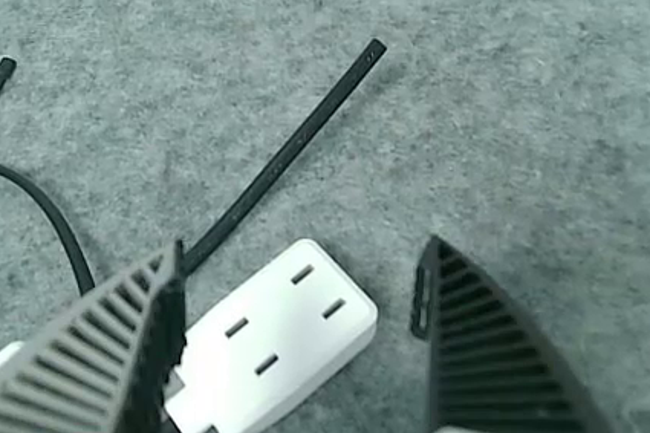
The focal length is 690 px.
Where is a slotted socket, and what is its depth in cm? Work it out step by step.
Location: (279, 352)
Edge pixels: (177, 424), (347, 277)
Size in the image = √((347 - 177)² + (424 - 277)²) = 225 px
Actual size ≈ 5.7 cm
Distance = focal length · actual size / size in the image = 690 · 5.7 / 225 = 17.5 cm
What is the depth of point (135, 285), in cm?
10.7
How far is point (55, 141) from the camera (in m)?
0.237
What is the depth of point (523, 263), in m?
0.196
